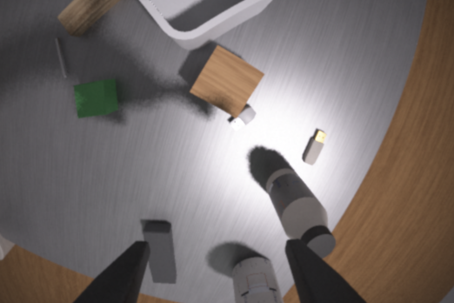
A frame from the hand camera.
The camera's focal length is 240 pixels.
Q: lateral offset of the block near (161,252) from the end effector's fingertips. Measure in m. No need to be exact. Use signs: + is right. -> -0.07
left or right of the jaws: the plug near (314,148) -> right
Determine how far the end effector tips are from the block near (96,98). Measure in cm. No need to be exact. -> 18
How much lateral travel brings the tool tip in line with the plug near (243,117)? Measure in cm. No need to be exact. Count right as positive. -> +3
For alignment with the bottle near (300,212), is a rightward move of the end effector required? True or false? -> true
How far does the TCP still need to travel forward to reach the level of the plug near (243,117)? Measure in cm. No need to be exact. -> 14
